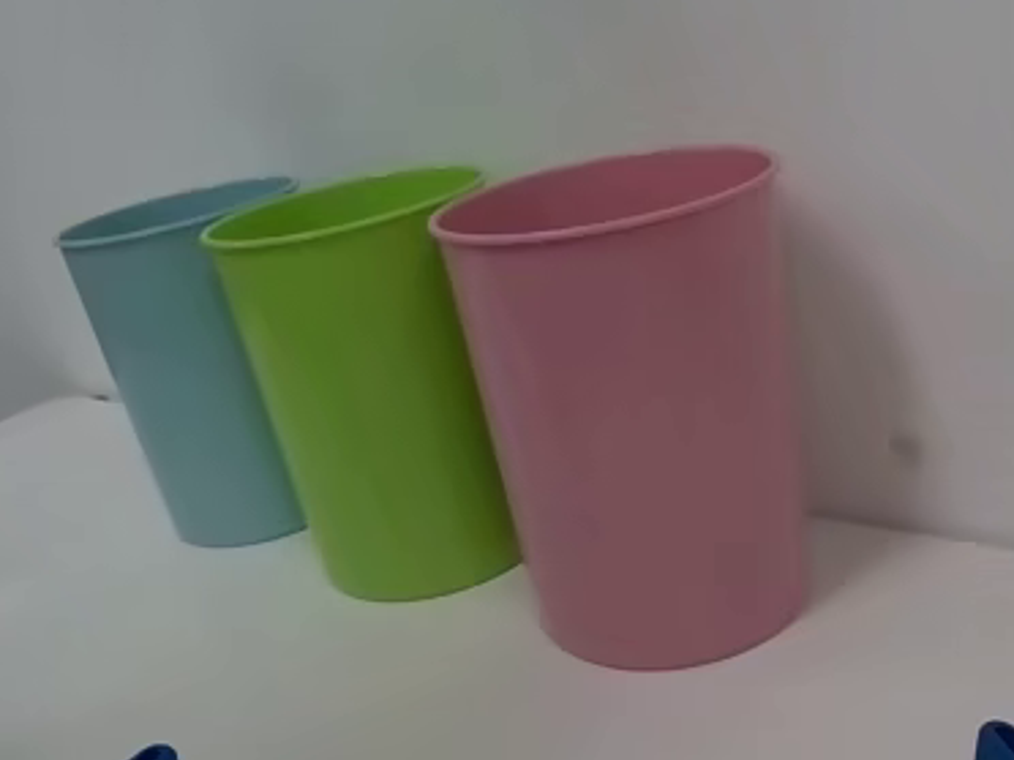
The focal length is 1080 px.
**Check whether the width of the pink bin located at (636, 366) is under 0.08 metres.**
no

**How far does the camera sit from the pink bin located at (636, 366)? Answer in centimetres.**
About 45.8 centimetres.

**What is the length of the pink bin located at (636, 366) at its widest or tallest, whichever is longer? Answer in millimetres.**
About 266 millimetres.

